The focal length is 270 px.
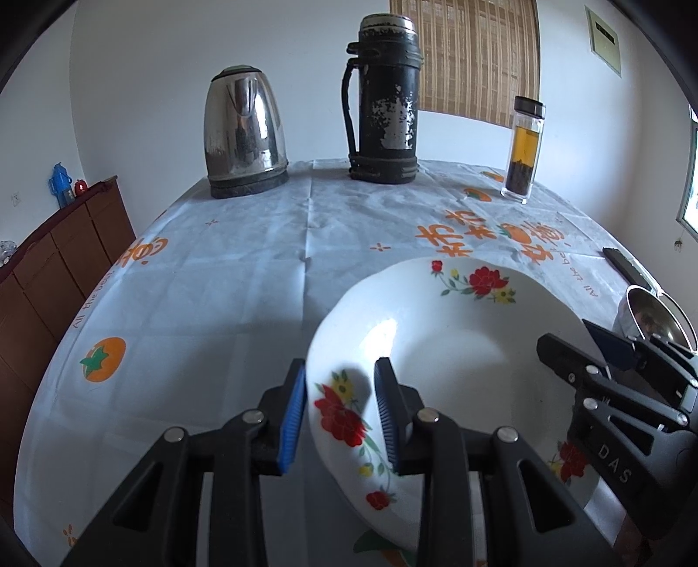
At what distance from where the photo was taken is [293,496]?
0.106 metres

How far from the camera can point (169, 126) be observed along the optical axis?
126.0 cm

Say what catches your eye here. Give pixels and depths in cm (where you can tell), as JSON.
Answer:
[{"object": "steel kettle", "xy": [244, 140], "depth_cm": 37.6}, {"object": "wooden cabinet", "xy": [57, 271]}, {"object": "black thermos", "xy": [384, 105], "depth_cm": 34.9}, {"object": "glass tea bottle", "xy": [524, 148]}]

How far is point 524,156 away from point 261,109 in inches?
19.31

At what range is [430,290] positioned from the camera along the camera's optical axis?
0.166m

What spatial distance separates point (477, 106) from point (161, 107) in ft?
7.087

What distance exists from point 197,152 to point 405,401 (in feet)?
6.475

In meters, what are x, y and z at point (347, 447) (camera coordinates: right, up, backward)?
(0.002, -0.058, -0.093)

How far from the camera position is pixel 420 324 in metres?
0.162

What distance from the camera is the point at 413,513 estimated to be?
8.0cm

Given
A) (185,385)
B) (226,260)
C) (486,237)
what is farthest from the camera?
(486,237)

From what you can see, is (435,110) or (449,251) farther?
(435,110)

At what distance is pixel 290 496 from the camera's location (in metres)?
0.106

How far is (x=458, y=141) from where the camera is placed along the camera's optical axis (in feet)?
4.861

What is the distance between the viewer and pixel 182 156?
1430mm

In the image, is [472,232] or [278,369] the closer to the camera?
[278,369]

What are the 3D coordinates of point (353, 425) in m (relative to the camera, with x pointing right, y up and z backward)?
(0.005, -0.054, -0.105)

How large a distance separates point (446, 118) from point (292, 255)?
5.816ft
